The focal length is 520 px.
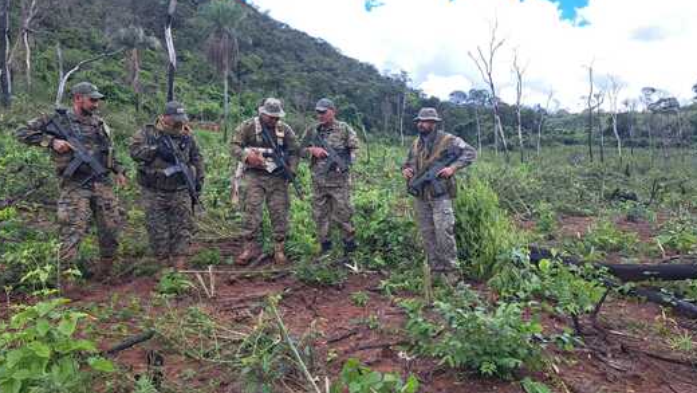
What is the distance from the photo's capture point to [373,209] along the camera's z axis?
7.39 meters

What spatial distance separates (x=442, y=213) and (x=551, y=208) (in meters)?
7.21

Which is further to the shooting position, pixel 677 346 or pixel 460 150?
pixel 460 150

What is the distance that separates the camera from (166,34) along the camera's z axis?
14078 millimetres

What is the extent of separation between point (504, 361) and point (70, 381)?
2233mm

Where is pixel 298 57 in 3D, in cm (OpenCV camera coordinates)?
(-541, -1501, 5581)

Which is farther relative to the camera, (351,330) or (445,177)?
(445,177)

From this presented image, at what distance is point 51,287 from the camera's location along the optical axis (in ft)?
15.1

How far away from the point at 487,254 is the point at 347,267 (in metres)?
1.49

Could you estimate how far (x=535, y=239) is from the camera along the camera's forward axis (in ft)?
26.2

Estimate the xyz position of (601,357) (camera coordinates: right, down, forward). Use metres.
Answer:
(1.79, 1.14, 3.71)

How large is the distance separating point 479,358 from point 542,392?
412 millimetres

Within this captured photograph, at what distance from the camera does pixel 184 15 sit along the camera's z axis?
155ft

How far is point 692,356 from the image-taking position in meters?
3.83

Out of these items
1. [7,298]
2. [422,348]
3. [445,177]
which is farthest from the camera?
[445,177]

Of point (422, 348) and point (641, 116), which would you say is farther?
point (641, 116)

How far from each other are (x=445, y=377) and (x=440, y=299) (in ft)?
4.29

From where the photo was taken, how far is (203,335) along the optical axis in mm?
3439

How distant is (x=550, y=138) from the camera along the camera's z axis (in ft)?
149

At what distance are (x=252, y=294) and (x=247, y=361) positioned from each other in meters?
1.95

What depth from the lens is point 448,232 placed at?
17.6 ft

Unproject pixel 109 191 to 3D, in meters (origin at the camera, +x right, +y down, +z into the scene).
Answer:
(-2.31, -0.05, 5.00)

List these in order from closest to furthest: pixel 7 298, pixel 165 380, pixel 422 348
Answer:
pixel 165 380 < pixel 422 348 < pixel 7 298
